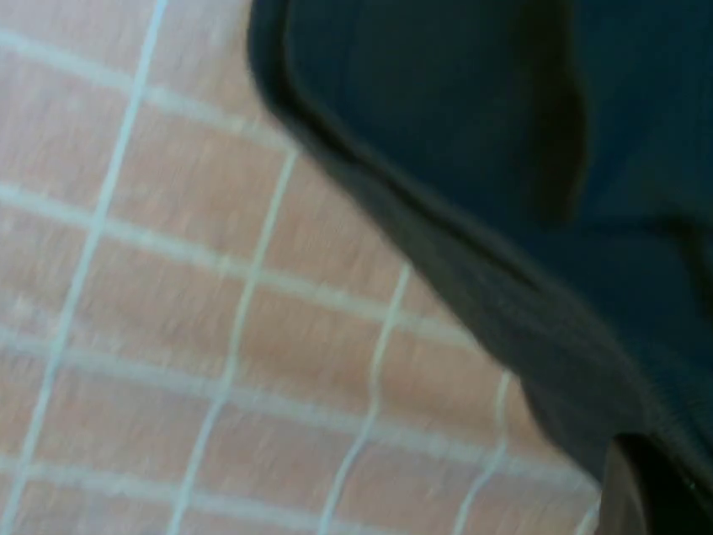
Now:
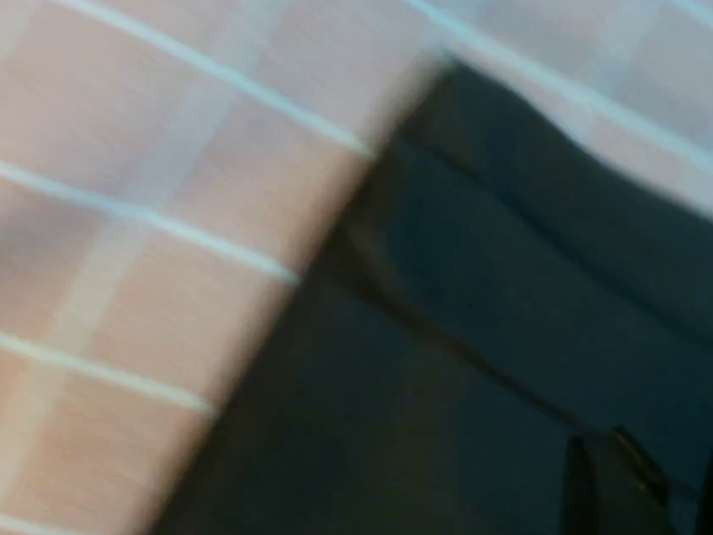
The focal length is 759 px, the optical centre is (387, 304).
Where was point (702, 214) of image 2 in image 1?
out of view
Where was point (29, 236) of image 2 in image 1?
out of view
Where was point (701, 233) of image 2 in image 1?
out of view
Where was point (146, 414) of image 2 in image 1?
out of view
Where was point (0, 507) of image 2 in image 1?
out of view
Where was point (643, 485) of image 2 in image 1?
on the gripper
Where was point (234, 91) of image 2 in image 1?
out of view
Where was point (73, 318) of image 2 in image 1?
out of view
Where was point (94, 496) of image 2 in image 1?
out of view
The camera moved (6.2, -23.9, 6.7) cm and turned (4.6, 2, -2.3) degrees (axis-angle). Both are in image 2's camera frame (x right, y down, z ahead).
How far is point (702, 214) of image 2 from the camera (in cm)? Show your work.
Match in image 1: out of view, so can't triangulate
Depth: about 23.7 cm
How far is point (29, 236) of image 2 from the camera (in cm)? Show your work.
Match in image 1: out of view, so can't triangulate
Depth: about 17.9 cm
